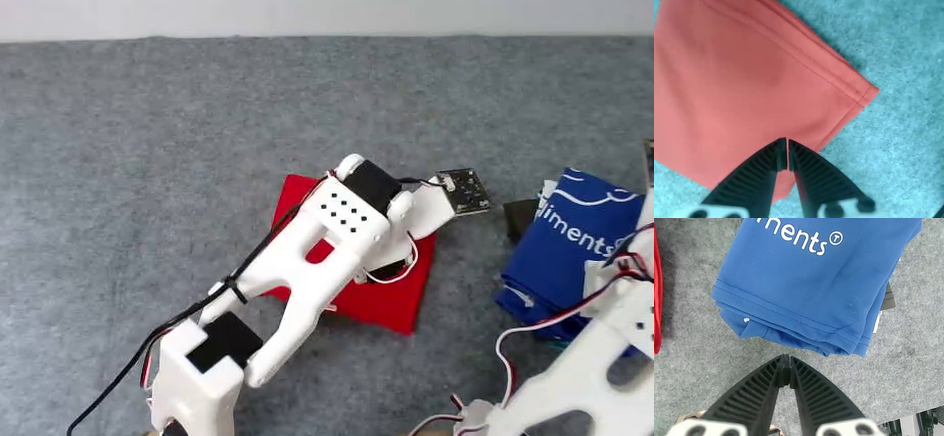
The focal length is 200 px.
[request] From the camera, how far is the point at (687, 73)?
[reply] 179 mm
[request] Work out how far the point at (933, 137) is from the camera's viewpoint.
[reply] 196 mm
[request] How far does the red shirt near (745, 77) lie from the point of view of this shot?
[reply] 178 mm
